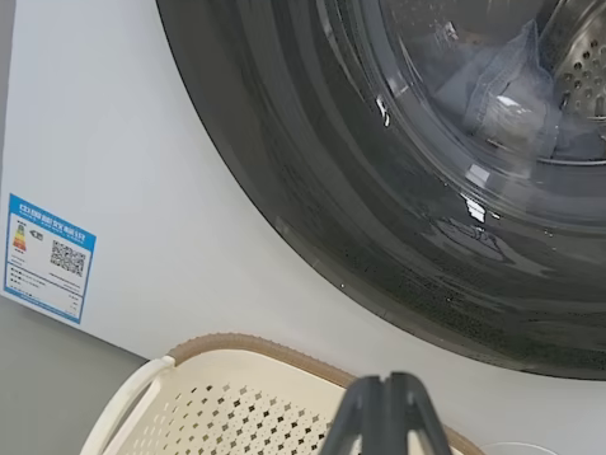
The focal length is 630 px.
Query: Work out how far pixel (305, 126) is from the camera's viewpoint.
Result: The camera is 34.8 centimeters from pixel (305, 126).
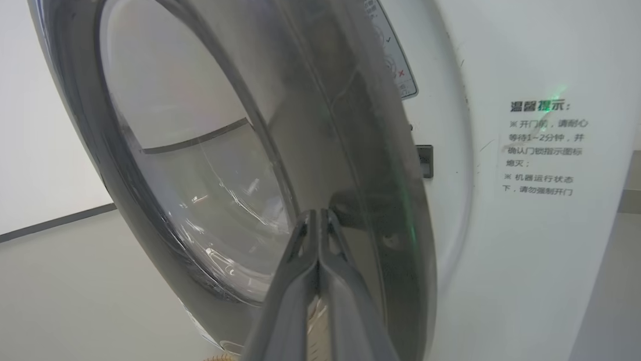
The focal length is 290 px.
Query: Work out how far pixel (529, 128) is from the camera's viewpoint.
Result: The camera is 11.6 centimeters from pixel (529, 128).
